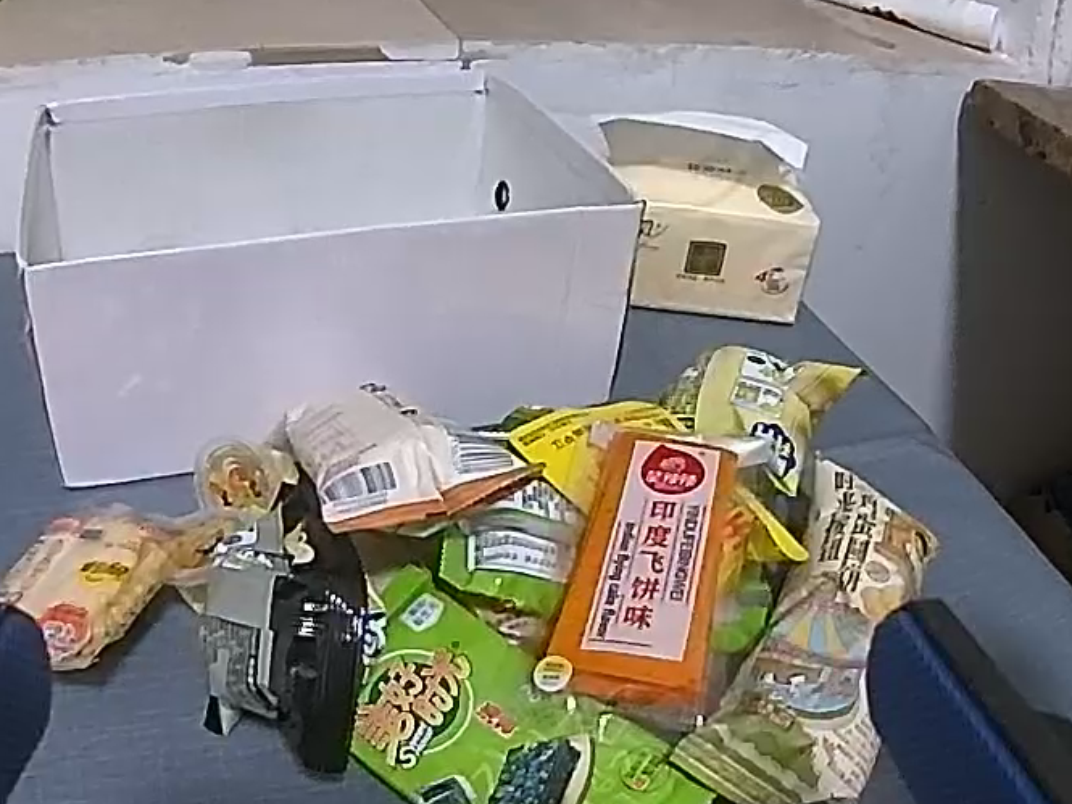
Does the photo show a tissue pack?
yes
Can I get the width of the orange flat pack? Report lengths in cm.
A gripper closing on the orange flat pack needs an opening of about 5 cm.
